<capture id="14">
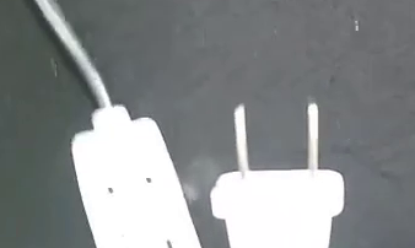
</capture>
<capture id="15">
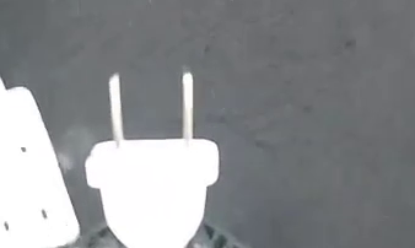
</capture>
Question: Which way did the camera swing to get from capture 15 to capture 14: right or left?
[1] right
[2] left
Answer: 2

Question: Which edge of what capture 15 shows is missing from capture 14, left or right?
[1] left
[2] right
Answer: 2

